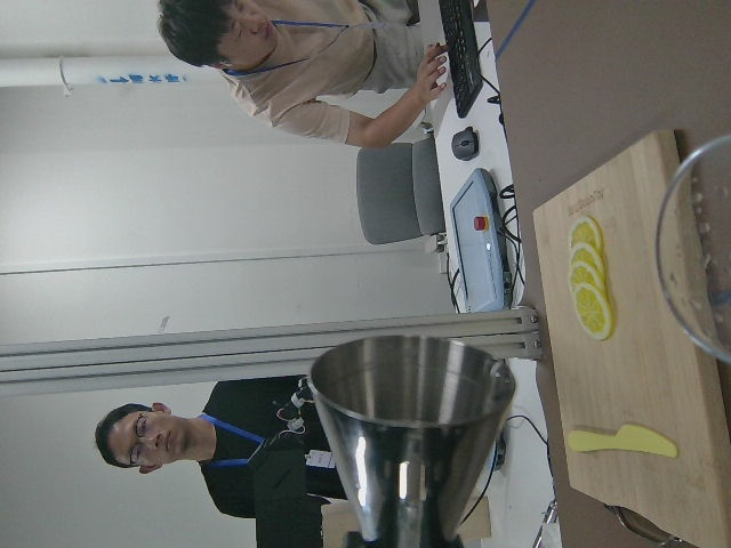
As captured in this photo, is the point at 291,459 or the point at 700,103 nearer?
the point at 700,103

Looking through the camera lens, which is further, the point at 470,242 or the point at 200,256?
the point at 200,256

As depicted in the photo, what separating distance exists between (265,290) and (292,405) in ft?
4.554

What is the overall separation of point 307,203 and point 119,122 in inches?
40.36

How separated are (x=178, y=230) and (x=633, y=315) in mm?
2447

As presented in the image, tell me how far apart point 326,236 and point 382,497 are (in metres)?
2.549

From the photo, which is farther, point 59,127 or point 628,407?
point 59,127

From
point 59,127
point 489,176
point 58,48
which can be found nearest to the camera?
point 489,176

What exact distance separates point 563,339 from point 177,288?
226.3 cm

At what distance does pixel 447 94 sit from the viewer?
4.533 ft

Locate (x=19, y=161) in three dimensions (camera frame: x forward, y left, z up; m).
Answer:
(2.574, 1.683, 0.563)

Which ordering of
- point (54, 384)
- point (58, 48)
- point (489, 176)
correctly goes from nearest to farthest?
point (54, 384) → point (489, 176) → point (58, 48)

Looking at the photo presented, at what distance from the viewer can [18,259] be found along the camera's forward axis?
8.215 feet

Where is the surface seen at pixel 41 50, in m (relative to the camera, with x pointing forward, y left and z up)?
(2.395, 1.471, 1.027)

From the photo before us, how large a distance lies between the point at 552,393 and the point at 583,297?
17.3 cm

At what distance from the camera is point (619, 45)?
0.492m

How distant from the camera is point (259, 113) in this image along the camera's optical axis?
154.2 cm

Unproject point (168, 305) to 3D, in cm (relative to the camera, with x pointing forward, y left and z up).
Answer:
(254.5, 94.6, -13.6)

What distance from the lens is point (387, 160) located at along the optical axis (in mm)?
2289

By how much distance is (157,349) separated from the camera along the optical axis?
24.99 inches

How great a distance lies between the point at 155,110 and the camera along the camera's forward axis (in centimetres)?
270.2

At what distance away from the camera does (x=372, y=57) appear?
1.617 meters

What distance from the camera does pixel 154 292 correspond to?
2.547m
